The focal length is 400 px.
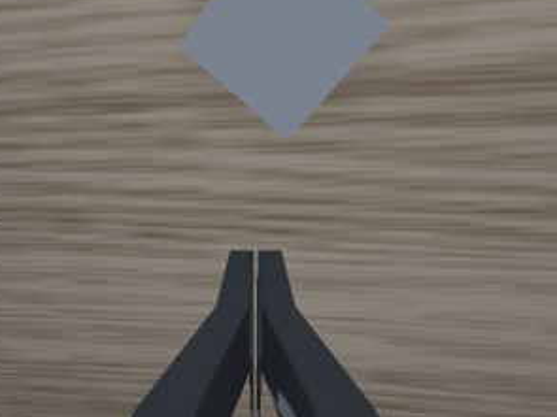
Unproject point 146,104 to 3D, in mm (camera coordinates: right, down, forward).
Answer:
(-77, -58, 232)

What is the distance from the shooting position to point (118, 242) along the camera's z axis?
0.275 m

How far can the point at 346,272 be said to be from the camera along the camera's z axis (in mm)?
274

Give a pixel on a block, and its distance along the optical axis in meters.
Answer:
(282,25), 0.157 meters

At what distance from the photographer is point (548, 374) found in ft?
0.990

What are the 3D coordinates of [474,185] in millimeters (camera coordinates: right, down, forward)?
(112, -12, 241)

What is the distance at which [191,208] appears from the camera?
0.260 metres

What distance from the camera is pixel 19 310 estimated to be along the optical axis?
311mm

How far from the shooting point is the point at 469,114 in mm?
224

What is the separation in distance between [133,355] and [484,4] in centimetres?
33.3

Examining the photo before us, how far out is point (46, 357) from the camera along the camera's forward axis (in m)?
0.334

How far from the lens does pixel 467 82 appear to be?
0.217 m
